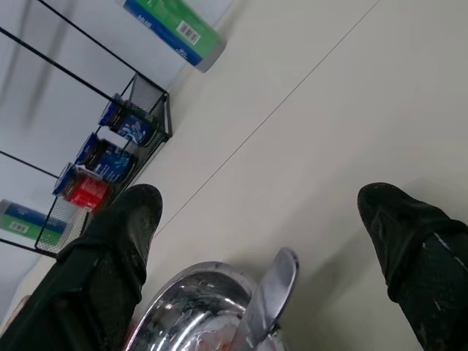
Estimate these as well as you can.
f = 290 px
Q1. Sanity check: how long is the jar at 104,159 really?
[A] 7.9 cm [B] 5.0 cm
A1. [A] 7.9 cm

